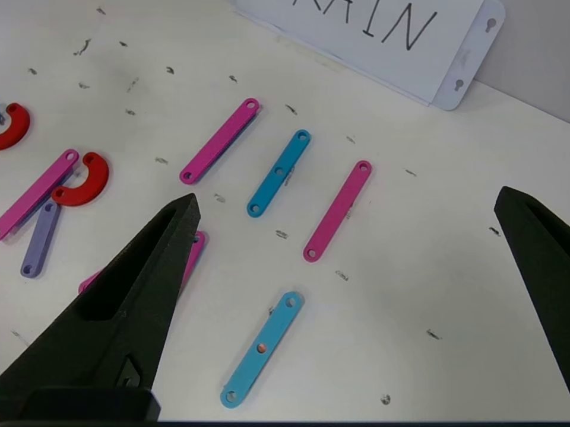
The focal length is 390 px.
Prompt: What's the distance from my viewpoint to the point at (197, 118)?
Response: Depth: 480 millimeters.

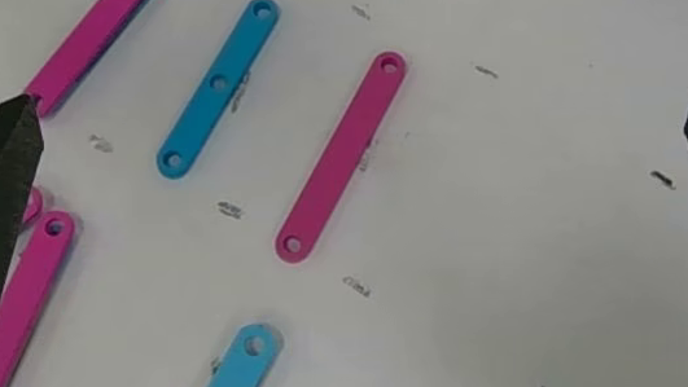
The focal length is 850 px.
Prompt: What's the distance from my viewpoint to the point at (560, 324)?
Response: Depth: 417 millimeters.

